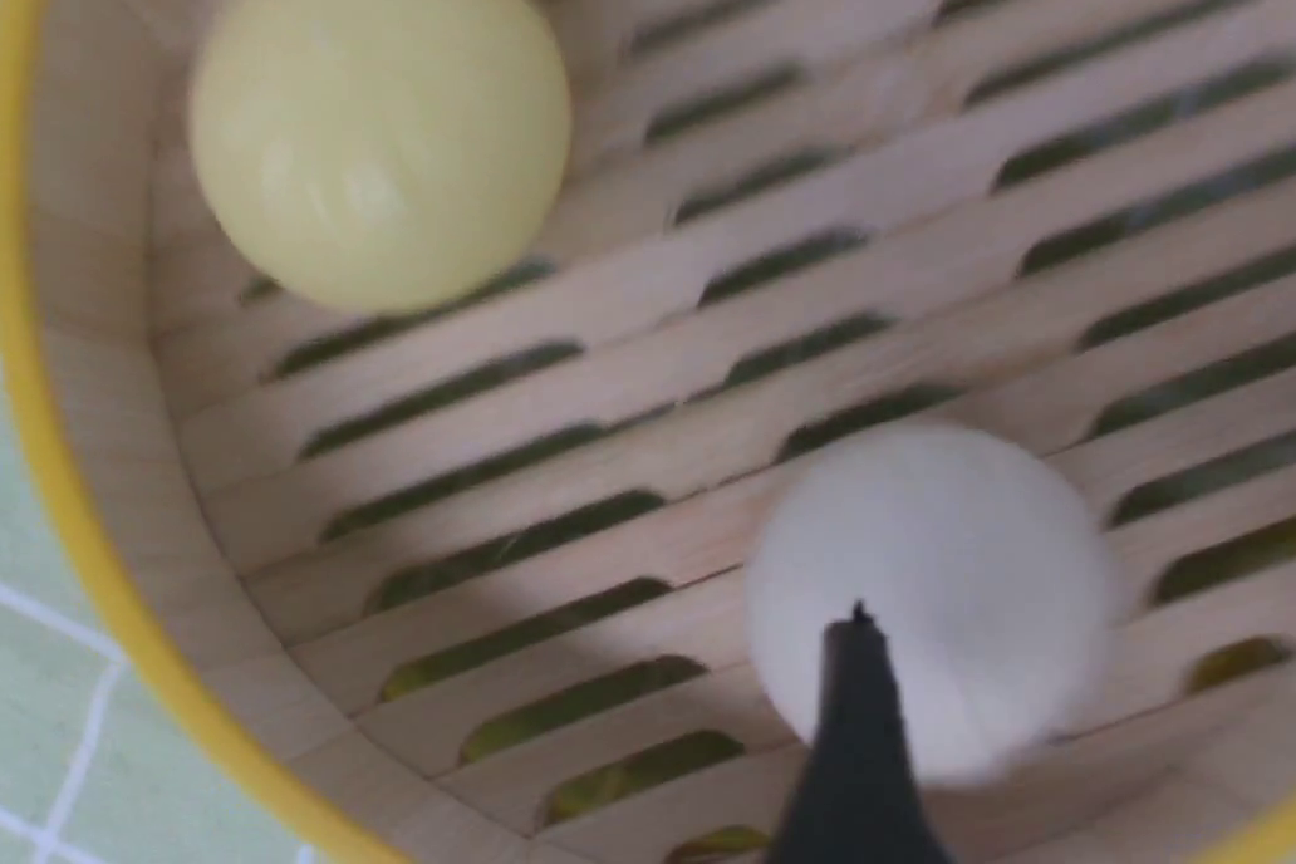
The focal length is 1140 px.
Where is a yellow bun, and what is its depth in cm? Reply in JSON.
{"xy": [378, 129], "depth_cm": 16.8}
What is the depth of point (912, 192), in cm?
19.8
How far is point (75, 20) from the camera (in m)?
0.181
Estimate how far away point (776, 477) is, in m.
0.199
